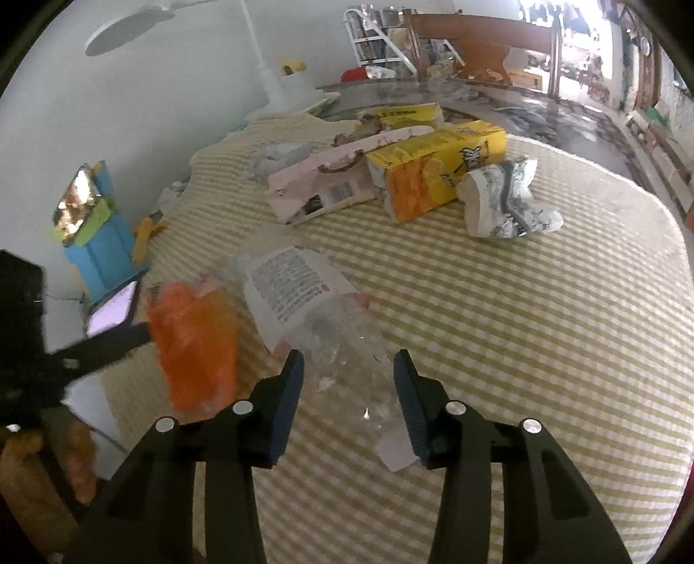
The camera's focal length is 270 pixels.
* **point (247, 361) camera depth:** 18.7 centimeters.
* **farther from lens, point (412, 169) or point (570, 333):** Point (412, 169).
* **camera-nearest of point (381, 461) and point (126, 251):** Point (381, 461).
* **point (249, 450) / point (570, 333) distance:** 18.9 centimeters.
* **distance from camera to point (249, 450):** 6.2 centimeters.
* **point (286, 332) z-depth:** 13.6 centimeters.
